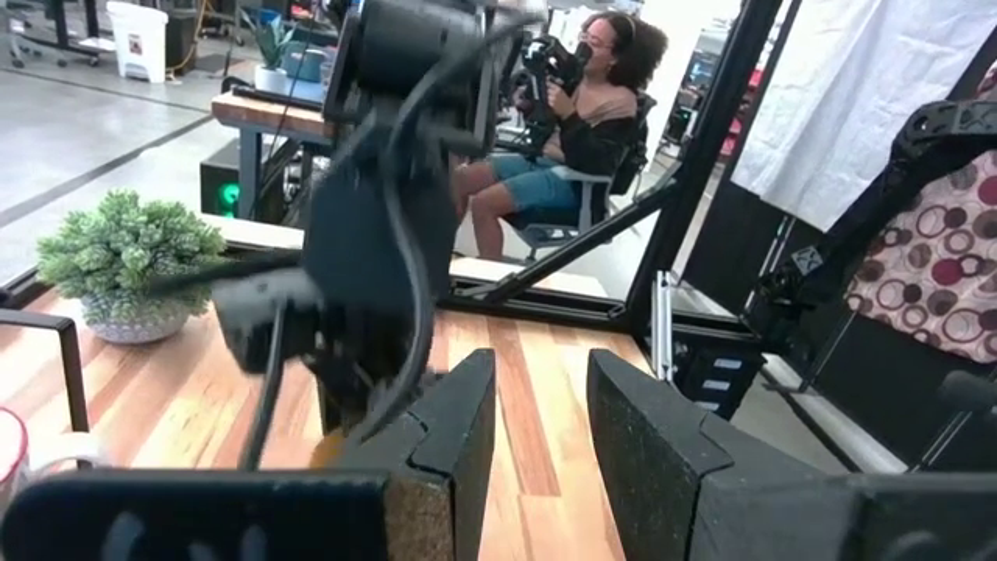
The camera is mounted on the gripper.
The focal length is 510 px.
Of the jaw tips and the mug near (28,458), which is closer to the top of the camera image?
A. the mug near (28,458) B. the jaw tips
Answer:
B
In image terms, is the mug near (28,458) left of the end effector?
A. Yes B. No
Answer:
A
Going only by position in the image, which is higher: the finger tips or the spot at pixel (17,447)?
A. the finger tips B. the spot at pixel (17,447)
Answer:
A
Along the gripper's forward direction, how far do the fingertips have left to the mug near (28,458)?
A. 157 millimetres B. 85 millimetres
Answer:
B
